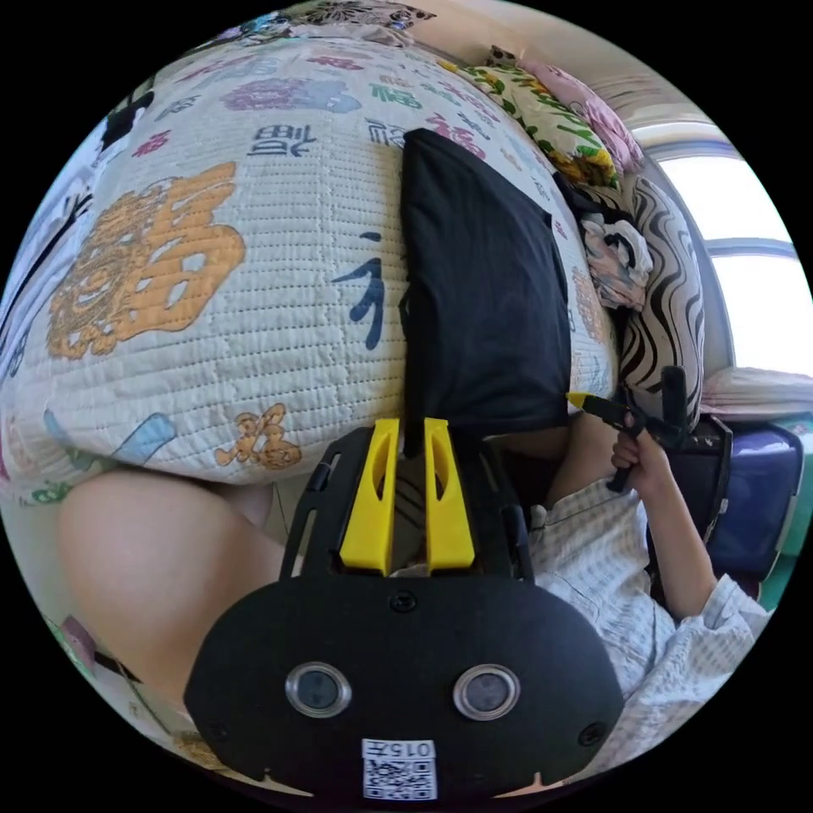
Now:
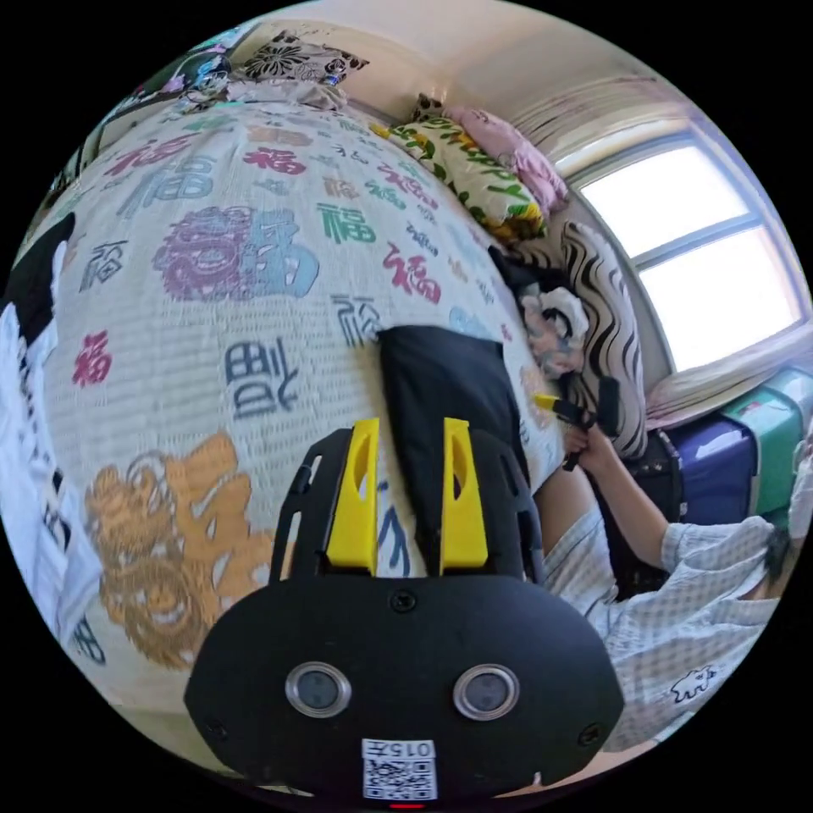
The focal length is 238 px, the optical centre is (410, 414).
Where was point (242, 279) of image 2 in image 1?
[290, 101]
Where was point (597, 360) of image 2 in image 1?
[659, 301]
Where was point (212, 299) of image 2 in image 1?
[261, 109]
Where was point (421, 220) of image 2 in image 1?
[476, 118]
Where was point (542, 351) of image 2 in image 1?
[600, 274]
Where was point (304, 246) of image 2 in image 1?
[350, 96]
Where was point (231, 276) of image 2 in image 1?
[281, 100]
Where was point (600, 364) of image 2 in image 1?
[661, 305]
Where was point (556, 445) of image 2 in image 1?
[605, 367]
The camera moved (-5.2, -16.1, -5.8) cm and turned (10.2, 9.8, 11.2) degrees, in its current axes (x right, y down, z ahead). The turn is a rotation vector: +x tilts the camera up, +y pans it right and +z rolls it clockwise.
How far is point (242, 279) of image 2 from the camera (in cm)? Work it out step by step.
Same point in image 1: (290, 101)
Lens distortion: too large to triangulate
Estimated depth ≈ 16.7 cm
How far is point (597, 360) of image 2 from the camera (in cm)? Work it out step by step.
Same point in image 1: (659, 301)
Lens distortion: too large to triangulate
Estimated depth ≈ 56.1 cm
